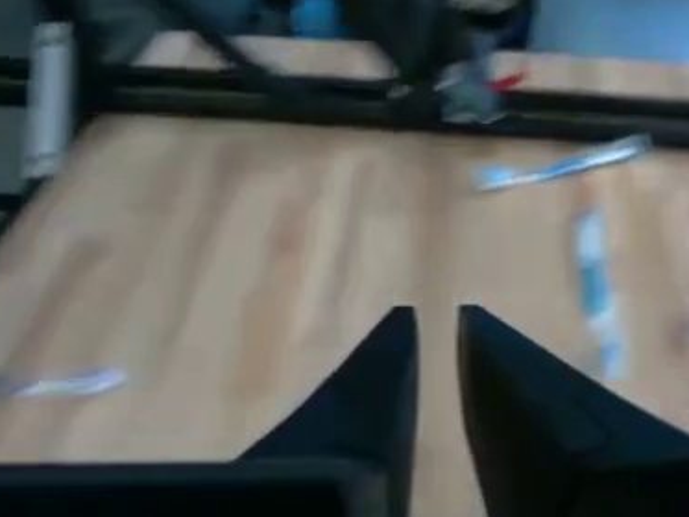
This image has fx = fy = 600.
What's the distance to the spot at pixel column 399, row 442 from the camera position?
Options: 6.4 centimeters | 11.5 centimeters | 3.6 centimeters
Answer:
6.4 centimeters
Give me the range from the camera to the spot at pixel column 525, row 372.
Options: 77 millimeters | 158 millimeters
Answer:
77 millimeters
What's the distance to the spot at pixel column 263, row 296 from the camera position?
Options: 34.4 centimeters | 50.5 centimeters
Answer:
50.5 centimeters
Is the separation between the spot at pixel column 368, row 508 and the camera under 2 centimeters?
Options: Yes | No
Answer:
No
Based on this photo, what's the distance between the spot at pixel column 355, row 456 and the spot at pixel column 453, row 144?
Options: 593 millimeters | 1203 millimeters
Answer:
593 millimeters
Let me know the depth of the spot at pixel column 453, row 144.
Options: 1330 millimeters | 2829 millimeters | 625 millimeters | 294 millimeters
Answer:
625 millimeters
